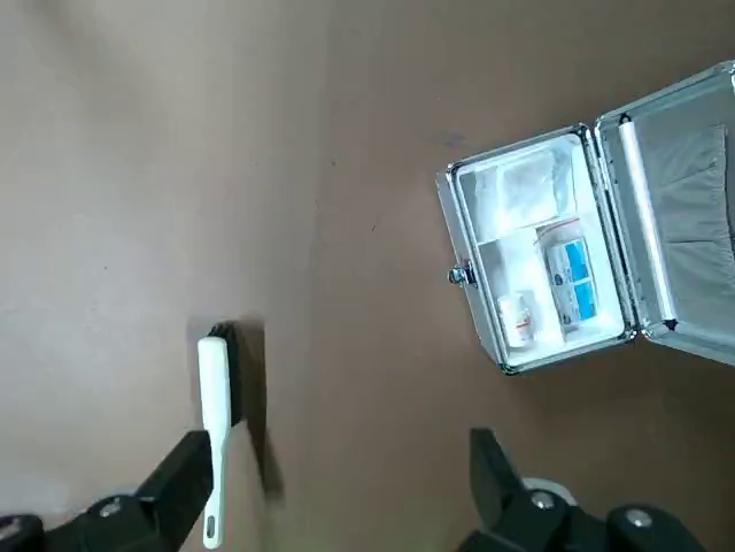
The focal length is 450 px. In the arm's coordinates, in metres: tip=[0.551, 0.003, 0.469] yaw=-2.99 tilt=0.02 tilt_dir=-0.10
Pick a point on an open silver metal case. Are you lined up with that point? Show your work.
Open silver metal case: at (563, 276)
Spot straight below the gripper: (371, 280)
Offset right in the picture ≈ 0.223 m
Offset up in the picture ≈ 0.017 m
Picture right, in the arm's axes = (cos(yaw), sin(yaw)) = (cos(-2.99), sin(-2.99)) = (-0.989, -0.151)
Picture up, in the arm's axes = (-sin(yaw), cos(yaw)) = (0.151, -0.989)
Move = offset right × picture right + offset up × picture up = 0.223 × (-0.989, -0.151) + 0.017 × (0.151, -0.989) = (-0.218, -0.050) m
New position = tip + move = (0.551, 0.003) + (-0.218, -0.050) = (0.333, -0.047) m
Distance to move = √((-0.218)² + (-0.050)²) = 0.224 m
Lined up (within 0.02 m)? 0.224 ≥ 0.02, so no
